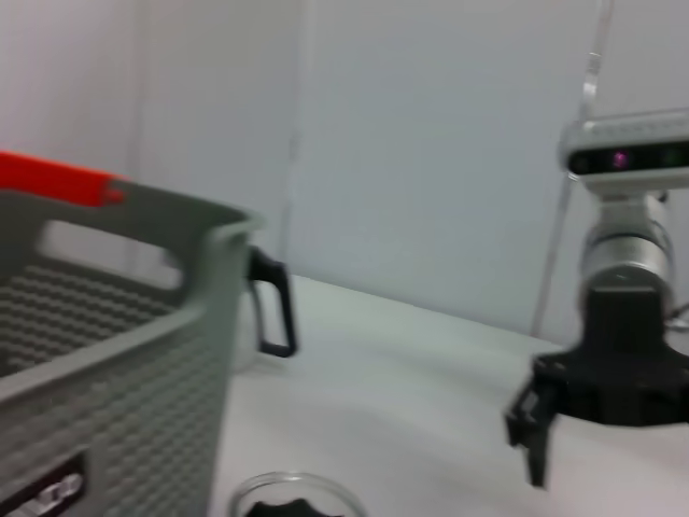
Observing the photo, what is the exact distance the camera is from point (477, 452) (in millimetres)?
553

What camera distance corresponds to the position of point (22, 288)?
458 millimetres

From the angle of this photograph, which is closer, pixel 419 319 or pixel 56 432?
pixel 56 432

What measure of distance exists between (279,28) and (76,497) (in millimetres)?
711

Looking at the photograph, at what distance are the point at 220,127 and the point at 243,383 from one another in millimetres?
317

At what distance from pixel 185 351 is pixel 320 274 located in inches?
27.46

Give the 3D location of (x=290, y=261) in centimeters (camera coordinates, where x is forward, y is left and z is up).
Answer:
(102.4, 7.5, 0.3)

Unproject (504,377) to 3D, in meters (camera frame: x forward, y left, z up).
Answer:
(0.735, -0.185, -0.128)

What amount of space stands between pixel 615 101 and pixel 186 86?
520 mm

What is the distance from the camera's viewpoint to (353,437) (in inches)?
21.39

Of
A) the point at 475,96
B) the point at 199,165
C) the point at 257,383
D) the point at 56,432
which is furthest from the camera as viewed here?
the point at 475,96

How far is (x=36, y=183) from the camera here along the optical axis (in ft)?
1.454

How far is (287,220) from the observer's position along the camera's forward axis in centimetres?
101.1

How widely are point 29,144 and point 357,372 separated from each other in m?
0.370

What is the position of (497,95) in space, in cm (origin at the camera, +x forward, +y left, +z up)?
(87.0, -21.1, 22.2)

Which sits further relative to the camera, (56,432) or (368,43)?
(368,43)

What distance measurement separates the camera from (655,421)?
1.274 feet

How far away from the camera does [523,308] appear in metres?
0.912

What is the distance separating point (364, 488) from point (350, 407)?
125 millimetres

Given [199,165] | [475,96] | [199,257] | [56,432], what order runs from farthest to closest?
[475,96], [199,165], [199,257], [56,432]

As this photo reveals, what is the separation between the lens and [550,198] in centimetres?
87.1

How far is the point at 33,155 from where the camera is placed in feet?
1.705

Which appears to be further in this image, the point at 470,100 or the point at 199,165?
the point at 470,100
